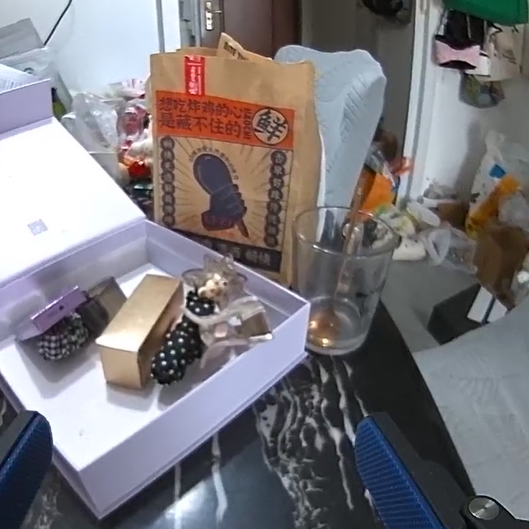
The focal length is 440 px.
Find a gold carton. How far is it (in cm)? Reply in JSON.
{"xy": [127, 345], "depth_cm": 32.9}
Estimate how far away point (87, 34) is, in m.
0.952
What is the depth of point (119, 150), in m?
0.618
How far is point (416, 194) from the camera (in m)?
1.968
